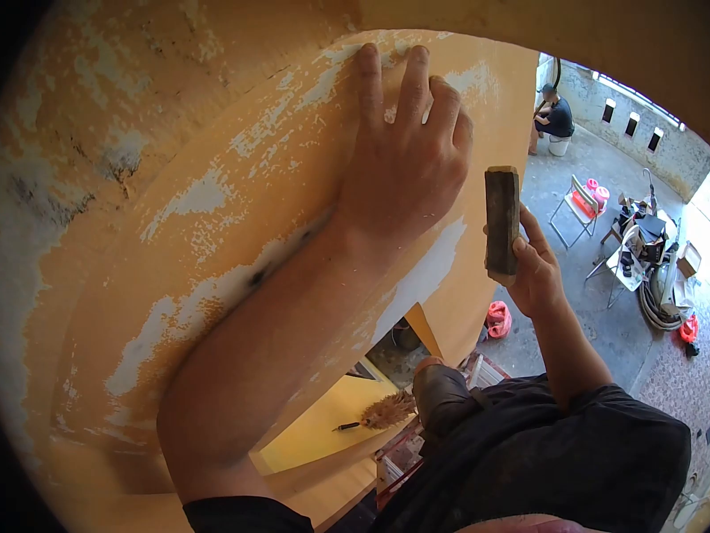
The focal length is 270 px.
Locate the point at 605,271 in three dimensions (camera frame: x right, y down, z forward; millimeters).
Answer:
(2675, 79, 2017)

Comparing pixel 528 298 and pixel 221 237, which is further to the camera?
pixel 528 298

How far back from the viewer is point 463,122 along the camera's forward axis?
0.529 feet

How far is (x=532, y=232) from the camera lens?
0.277m

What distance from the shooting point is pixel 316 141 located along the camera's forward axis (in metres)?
0.155

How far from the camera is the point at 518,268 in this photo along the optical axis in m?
0.279

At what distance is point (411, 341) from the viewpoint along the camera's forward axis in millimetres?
2543

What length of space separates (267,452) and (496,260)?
515mm

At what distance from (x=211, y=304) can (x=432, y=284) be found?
0.349 metres

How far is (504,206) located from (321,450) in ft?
2.217

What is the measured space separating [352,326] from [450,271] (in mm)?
220

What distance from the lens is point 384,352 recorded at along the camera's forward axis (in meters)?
2.633

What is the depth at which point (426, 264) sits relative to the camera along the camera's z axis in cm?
37.4

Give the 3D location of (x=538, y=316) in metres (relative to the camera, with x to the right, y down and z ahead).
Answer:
(0.234, 0.067, 0.290)

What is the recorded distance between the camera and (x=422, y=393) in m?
0.687

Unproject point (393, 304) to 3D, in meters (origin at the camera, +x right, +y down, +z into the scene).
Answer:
(0.053, 0.054, 0.379)

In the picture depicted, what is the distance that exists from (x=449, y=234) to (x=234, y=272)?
0.292m

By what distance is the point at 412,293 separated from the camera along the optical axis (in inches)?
15.98

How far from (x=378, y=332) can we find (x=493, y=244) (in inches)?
8.30
